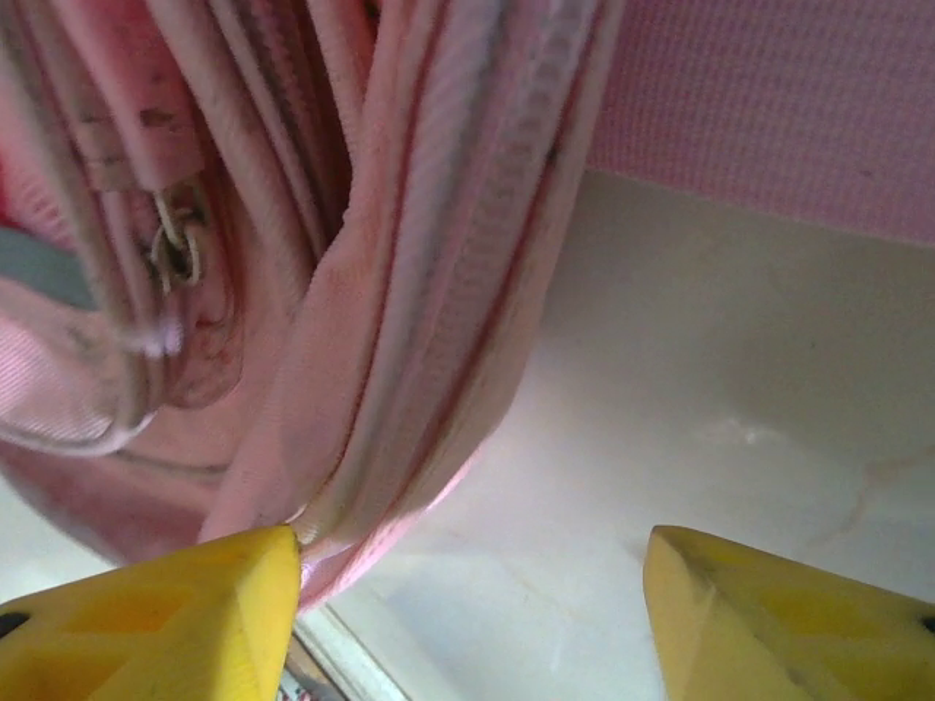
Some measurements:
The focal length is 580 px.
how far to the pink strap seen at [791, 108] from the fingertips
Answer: 0.077 m.
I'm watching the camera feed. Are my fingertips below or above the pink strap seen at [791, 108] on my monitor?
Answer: Below.
